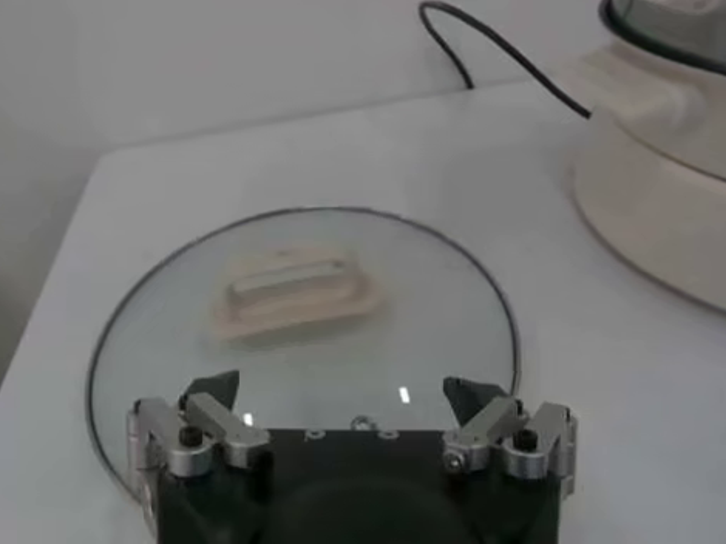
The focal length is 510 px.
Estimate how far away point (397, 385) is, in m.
0.300
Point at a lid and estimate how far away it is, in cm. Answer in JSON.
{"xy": [335, 302], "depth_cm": 31.3}
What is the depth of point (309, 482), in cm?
13.9
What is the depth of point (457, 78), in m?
0.608
